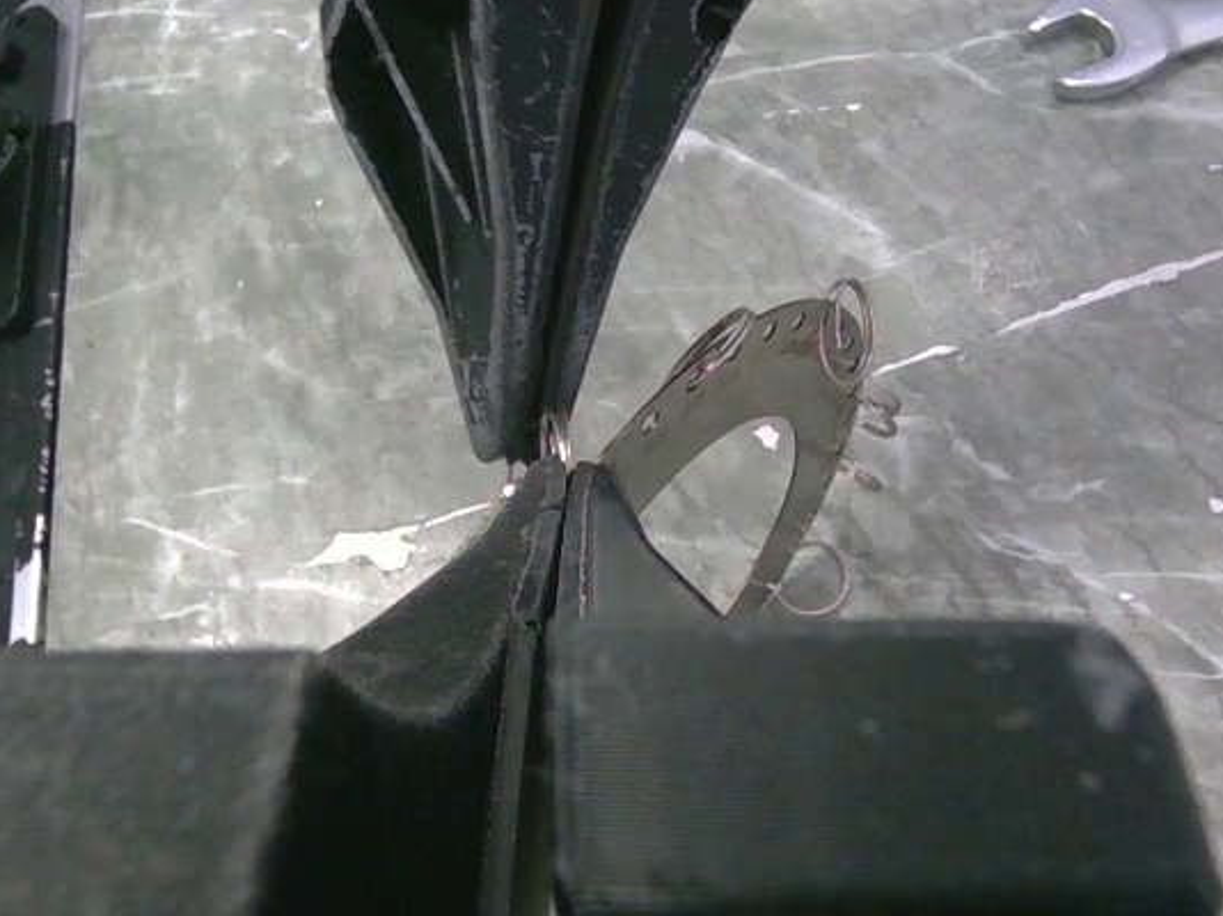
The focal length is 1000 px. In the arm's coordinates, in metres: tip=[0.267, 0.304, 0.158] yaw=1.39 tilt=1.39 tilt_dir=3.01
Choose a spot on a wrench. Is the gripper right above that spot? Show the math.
Wrench: at (1146, 24)
Spot straight below the gripper: (727, 682)
Gap right in the picture ≈ 0.151 m
Gap up in the picture ≈ 0.200 m
Picture right, in the arm's axes = (cos(yaw), sin(yaw)) = (cos(1.39), sin(1.39)) = (0.180, 0.984)
Picture up, in the arm's axes = (-sin(yaw), cos(yaw)) = (-0.984, 0.180)
Move = gap right · picture right + gap up · picture up = 0.151 · (0.180, 0.984) + 0.200 · (-0.984, 0.180) = (-0.170, 0.185) m
Target = tip + move = (0.267, 0.304) + (-0.170, 0.185) = (0.097, 0.489) m
Distance to move = √((-0.170)² + 0.185²) = 0.251 m
Lined up (within 0.02 m)? 0.251 ≥ 0.02, so no
